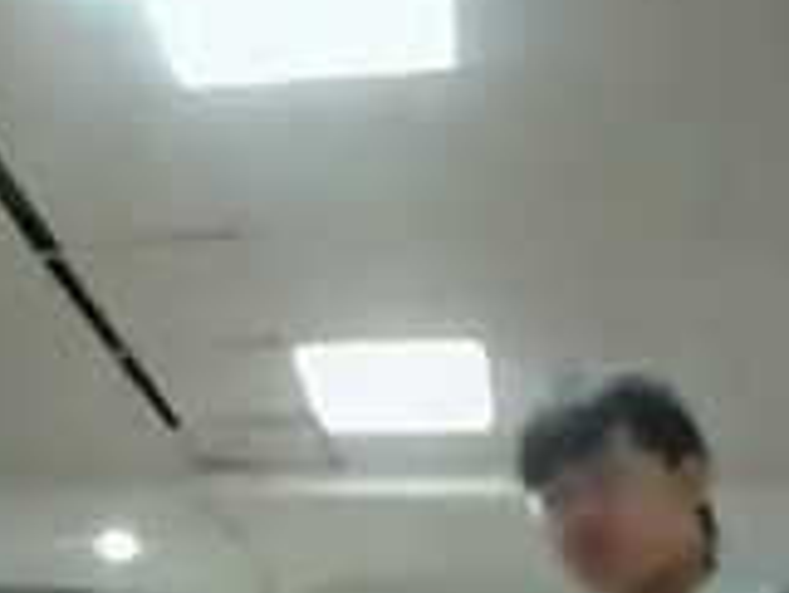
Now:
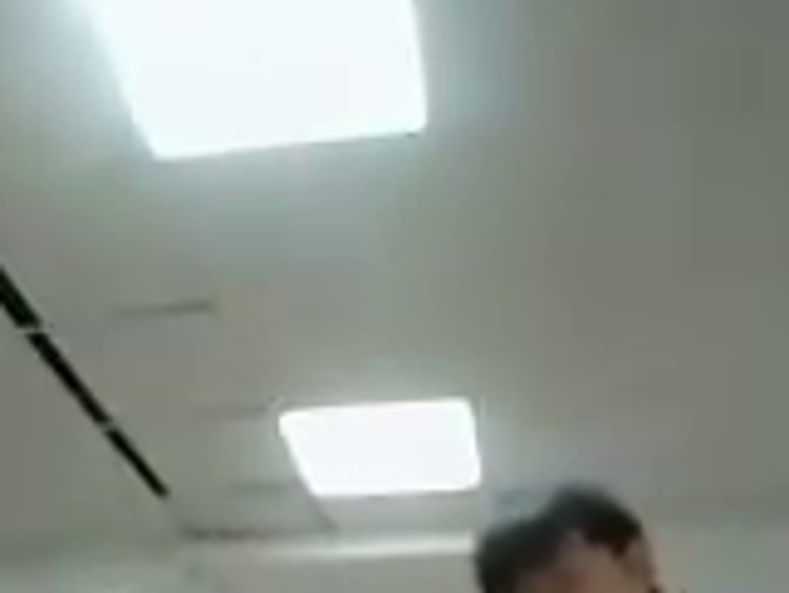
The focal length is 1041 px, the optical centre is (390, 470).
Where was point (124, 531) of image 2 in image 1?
[134, 461]
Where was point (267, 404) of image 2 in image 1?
[283, 337]
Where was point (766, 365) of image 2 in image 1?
[784, 323]
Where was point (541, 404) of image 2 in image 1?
[557, 350]
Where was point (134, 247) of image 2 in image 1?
[156, 176]
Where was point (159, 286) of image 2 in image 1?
[179, 216]
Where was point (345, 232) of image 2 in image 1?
[368, 169]
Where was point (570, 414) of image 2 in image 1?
[586, 361]
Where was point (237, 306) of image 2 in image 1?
[257, 238]
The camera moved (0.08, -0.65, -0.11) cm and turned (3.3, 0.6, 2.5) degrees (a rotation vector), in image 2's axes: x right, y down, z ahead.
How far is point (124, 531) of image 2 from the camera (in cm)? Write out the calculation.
Same point in image 1: (134, 461)
Lens distortion: small
Without the rotation = (134, 461) rotated by (-3.3, -0.6, -2.5) degrees = (123, 533)
Shift in y = 533 - 531 = 2 px, too small to triangulate
Estimated depth ≈ 416.6 cm
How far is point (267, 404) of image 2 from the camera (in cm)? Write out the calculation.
Same point in image 1: (283, 337)
Lens distortion: small
Without the rotation = (283, 337) rotated by (-3.3, -0.6, -2.5) degrees = (268, 402)
Shift in y = 402 - 404 = -2 px, too small to triangulate
Estimated depth ≈ 320.9 cm
